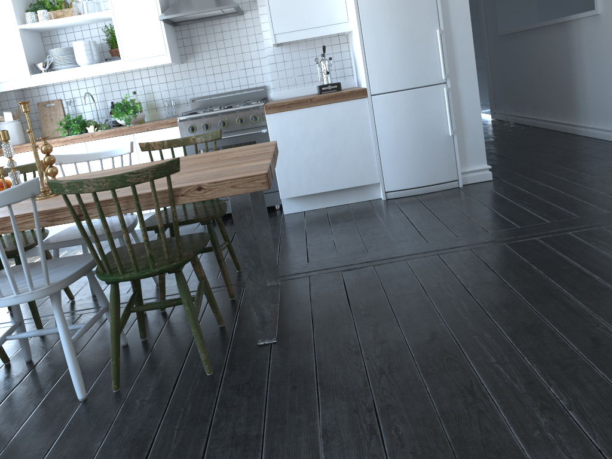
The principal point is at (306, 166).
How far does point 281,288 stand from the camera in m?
2.68

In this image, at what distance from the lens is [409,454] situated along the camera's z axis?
1397 mm

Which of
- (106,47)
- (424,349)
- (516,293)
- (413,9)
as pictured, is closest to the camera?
(424,349)

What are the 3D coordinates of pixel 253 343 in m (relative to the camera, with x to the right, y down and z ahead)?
(-0.21, 0.73, 2.15)

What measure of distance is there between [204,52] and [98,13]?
0.91m

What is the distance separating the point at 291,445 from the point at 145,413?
576mm

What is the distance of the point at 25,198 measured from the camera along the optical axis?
1800 millimetres

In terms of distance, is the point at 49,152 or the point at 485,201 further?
the point at 485,201

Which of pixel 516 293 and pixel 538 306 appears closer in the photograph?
pixel 538 306

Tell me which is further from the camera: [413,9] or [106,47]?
[106,47]

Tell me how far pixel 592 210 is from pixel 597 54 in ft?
7.89

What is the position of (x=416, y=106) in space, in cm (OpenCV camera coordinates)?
(83, -45, 396)

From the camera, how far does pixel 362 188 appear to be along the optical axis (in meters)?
4.15

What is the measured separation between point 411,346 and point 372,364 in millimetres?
174

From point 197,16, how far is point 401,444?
385cm

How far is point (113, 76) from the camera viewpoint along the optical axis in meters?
4.72

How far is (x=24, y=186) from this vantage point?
1.79 meters

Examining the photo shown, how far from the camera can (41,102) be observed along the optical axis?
474 centimetres

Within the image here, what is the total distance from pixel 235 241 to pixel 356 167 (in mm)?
1090

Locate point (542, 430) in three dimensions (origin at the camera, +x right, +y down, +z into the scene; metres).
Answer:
(0.63, 0.70, 1.41)

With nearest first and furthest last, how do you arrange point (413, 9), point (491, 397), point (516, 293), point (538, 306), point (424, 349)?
1. point (491, 397)
2. point (424, 349)
3. point (538, 306)
4. point (516, 293)
5. point (413, 9)

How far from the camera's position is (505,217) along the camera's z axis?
3.20 meters

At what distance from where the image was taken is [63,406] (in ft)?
6.31
